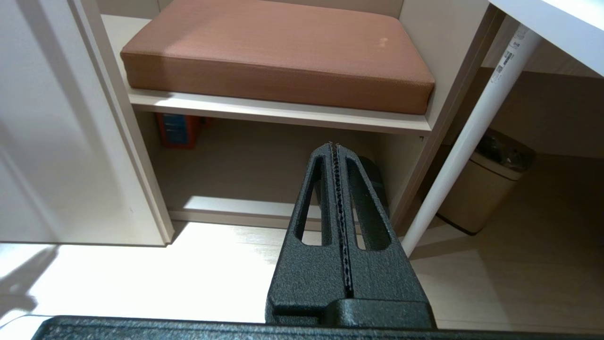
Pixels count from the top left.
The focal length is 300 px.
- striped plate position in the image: no striped plate in view
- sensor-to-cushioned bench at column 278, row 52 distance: 26 inches
